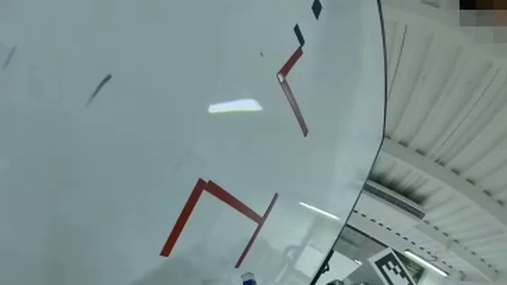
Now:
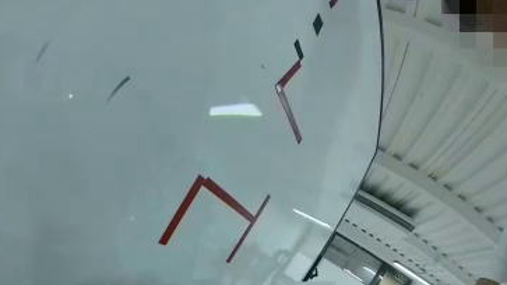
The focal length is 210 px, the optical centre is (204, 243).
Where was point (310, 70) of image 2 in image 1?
[312, 57]
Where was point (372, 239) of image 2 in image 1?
[382, 229]
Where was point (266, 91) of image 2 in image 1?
[267, 83]
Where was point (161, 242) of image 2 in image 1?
[163, 254]
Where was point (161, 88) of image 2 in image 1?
[152, 88]
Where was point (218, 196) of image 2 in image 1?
[222, 199]
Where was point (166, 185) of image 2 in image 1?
[166, 191]
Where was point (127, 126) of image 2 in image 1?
[118, 132]
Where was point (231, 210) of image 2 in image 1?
[236, 213]
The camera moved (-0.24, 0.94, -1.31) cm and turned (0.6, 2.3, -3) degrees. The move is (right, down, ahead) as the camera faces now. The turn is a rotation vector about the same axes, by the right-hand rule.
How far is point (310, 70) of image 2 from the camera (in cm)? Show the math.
Match in image 1: (312, 57)
Lens distortion: too large to triangulate
Depth by eye ≈ 22.5 cm
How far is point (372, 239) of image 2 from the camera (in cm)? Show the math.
Match in image 1: (382, 229)
Lens distortion: too large to triangulate
Depth by eye ≈ 331.9 cm
